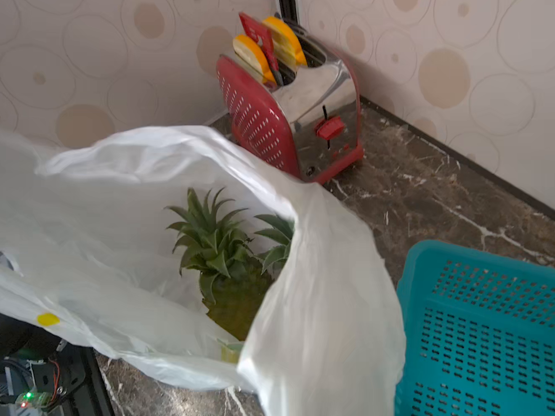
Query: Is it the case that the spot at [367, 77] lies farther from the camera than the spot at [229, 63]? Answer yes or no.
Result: Yes
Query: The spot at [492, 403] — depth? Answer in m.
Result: Approximately 0.328 m
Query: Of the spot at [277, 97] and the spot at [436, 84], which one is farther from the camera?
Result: The spot at [436, 84]
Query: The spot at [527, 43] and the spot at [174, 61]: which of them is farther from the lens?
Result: The spot at [174, 61]
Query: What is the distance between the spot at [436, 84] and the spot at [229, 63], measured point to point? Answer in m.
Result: Approximately 0.394 m
